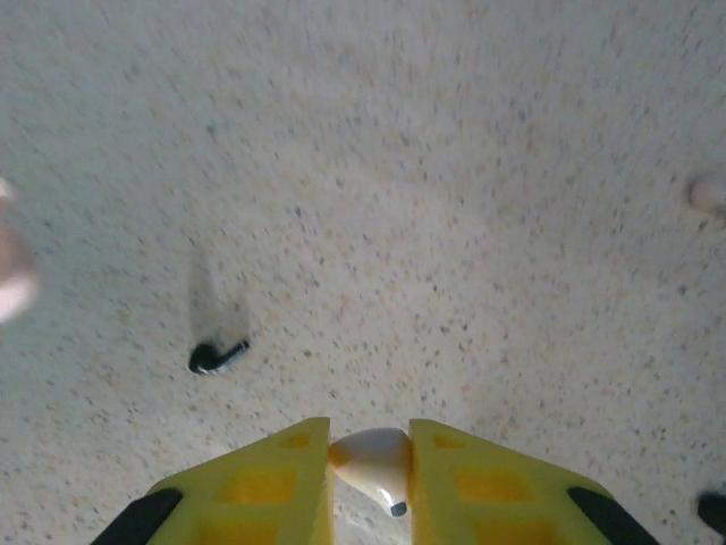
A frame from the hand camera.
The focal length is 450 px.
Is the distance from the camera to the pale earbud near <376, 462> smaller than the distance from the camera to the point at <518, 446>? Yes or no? Yes.
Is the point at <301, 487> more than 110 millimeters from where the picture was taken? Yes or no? No.
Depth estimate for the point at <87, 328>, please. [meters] 0.252 meters or so.
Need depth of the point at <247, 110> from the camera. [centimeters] Its depth is about 24.7 centimeters.
